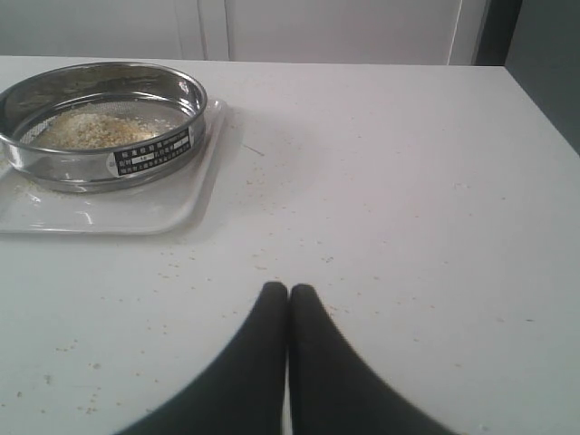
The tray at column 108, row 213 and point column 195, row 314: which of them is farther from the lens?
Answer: tray at column 108, row 213
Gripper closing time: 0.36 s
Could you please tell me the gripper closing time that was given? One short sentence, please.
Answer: The gripper closing time is 0.36 s.
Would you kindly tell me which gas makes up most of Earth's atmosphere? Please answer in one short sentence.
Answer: Nitrogen makes up most of Earth's atmosphere.
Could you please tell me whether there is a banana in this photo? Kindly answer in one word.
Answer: No
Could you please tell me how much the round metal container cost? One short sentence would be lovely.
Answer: I can't tell its price from the photo.
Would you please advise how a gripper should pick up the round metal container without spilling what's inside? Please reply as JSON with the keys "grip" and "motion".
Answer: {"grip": "hold the rim firmly", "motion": "lift slowly and keep it level"}
